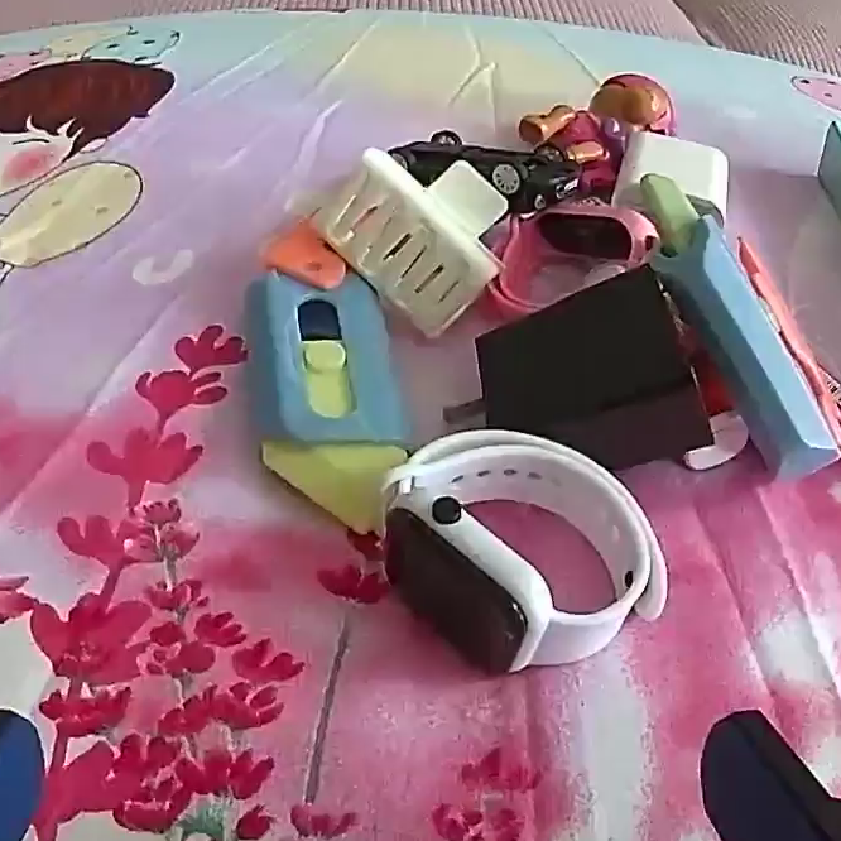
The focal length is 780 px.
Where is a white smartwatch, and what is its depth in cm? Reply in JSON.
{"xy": [452, 570], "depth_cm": 14.7}
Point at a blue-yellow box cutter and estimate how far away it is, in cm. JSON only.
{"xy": [334, 427], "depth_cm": 18.6}
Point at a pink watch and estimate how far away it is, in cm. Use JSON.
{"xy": [608, 239], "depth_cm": 22.6}
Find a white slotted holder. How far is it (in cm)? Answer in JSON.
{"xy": [411, 239], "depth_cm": 20.7}
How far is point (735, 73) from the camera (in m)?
0.374
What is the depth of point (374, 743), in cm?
14.8
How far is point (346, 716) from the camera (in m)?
0.151
